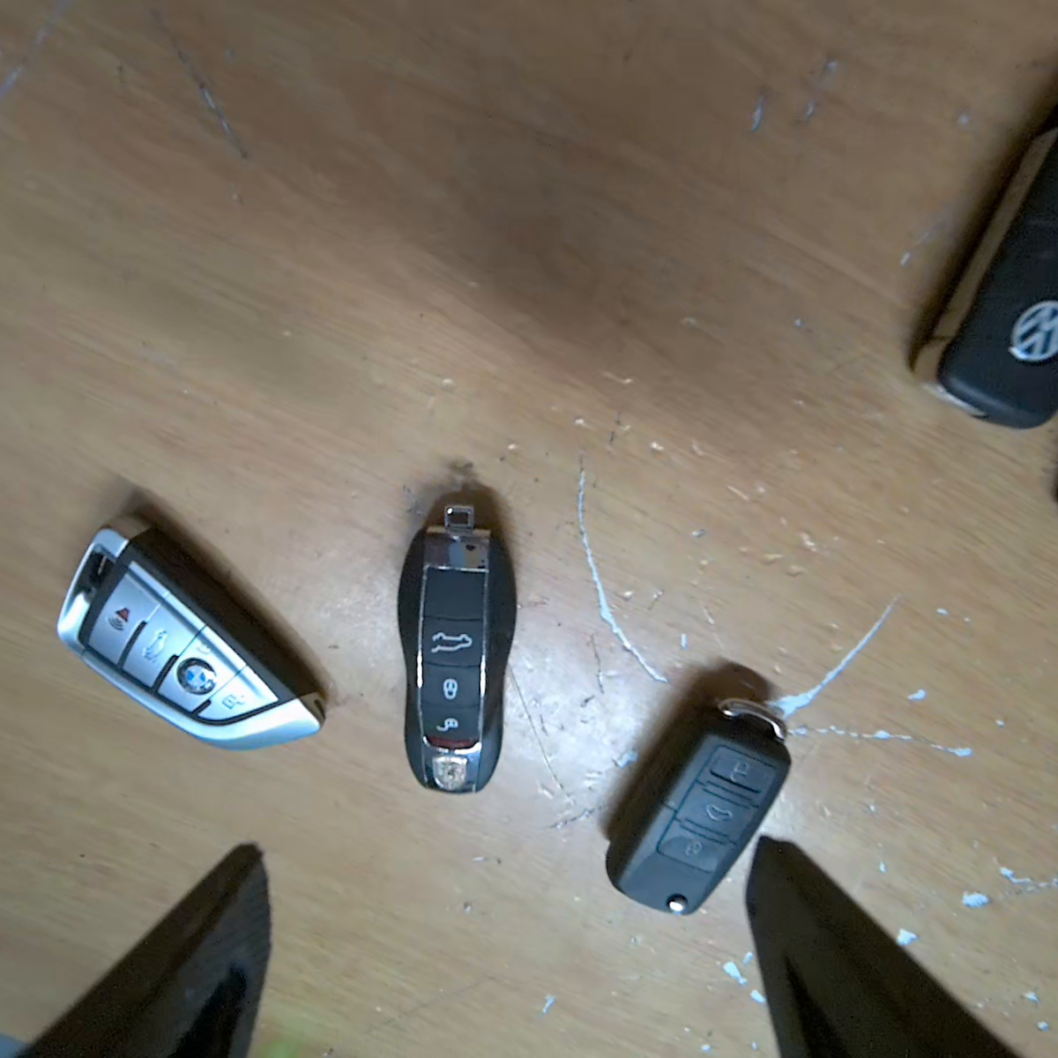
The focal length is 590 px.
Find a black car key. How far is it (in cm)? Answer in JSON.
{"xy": [711, 780], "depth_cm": 16.9}
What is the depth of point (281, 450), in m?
0.162
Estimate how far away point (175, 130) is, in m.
0.141
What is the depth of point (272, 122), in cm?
14.0
